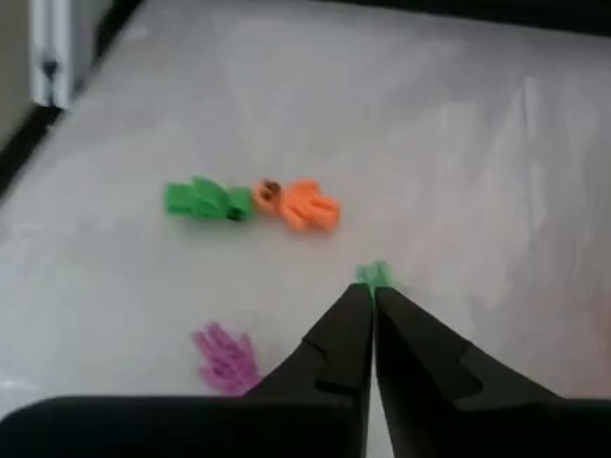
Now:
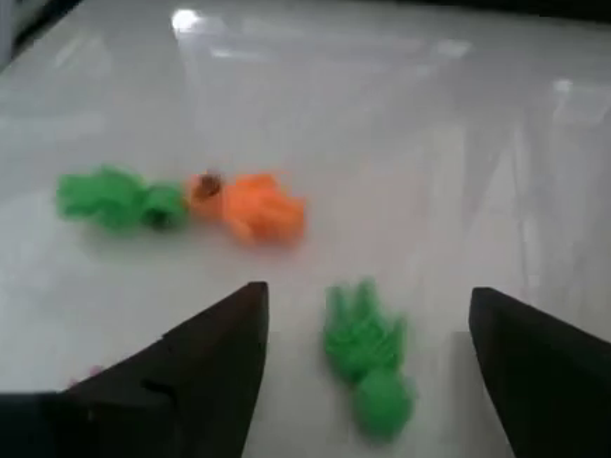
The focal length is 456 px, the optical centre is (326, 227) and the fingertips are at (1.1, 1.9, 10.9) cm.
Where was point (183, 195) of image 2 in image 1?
[252, 195]
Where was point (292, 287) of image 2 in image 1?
[333, 264]
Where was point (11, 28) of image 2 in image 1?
[92, 40]
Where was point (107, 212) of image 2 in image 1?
[200, 210]
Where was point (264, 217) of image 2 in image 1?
[312, 213]
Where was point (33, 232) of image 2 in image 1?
[140, 221]
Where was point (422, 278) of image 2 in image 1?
[427, 257]
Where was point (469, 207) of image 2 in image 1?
[464, 199]
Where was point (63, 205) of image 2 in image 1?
[167, 204]
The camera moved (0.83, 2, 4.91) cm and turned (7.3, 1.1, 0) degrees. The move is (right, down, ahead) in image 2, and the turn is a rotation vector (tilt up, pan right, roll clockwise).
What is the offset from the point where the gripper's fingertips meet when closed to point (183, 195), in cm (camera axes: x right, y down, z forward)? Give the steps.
Match in image 1: (252, 195)
Lens distortion: small
Without the rotation = (252, 195) rotated by (-7.3, -1.1, 0) degrees = (243, 253)
Shift in x = 243 - 183 = 60 px
Pixels from centre = 243 - 326 = -83 px
Depth = (focal length * move right - pixels from centre * move ahead) / shift = (456 * 0.83 - (-83) * 4.91) / 60 = (378.48 - (-407.53)) / 60 = 786.01 / 60 = 13.1 cm
Right of the camera = (x - centre x) * depth / focal length = (183 - 326) * 13.1 / 456 = -4.1 cm
Down from the camera = (y - centre y) * depth / focal length = (195 - 227) * 13.1 / 456 = -0.9 cm
Offset = (right, down, depth) - fingertips = (-4.1, -0.9, 13.1) - (1.1, 1.9, 10.9) = (-5.2, -2.8, 2.2) cm
Between the fingers? no
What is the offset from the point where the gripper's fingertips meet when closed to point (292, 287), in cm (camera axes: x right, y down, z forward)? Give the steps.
Match in image 1: (333, 264)
Lens distortion: small
Without the rotation = (333, 264) rotated by (-7.3, -1.1, 0) degrees = (324, 323)
Shift in y = 323 - 287 = 36 px
Pixels from centre = 323 - 227 = 96 px
Depth = (focal length * move down - pixels from centre * move ahead) / shift = (456 * 2 - 96 * 4.91) / 36 = (912 - 471.36) / 36 = 440.64 / 36 = 12.2 cm
Right of the camera = (x - centre x) * depth / focal length = (292 - 326) * 12.2 / 456 = -0.9 cm
Down from the camera = (y - centre y) * depth / focal length = (287 - 227) * 12.2 / 456 = 1.6 cm
Offset = (right, down, depth) - fingertips = (-0.9, 1.6, 12.2) - (1.1, 1.9, 10.9) = (-2.0, -0.3, 1.3) cm
Between the fingers? maybe
